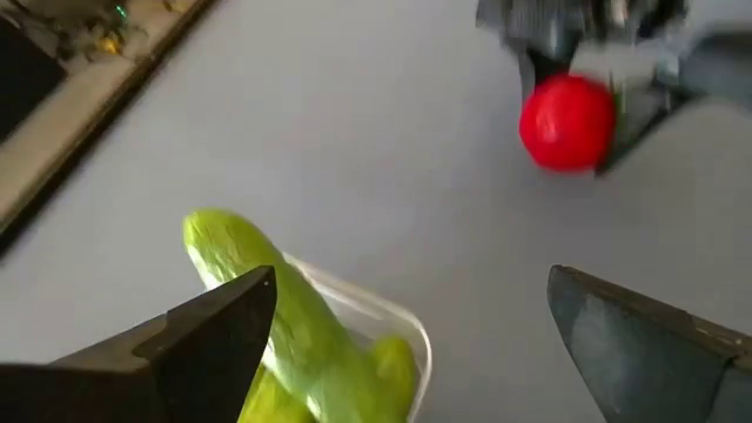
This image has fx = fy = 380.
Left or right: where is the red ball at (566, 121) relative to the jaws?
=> Easy: right.
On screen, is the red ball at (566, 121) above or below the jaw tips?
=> In the 2D image, the red ball at (566, 121) is above the jaw tips.
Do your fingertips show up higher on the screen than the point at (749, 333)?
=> Yes.
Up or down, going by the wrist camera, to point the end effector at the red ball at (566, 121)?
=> Up, as the camera sees it.
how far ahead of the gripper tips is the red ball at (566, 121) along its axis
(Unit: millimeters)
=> Close to 144 mm.
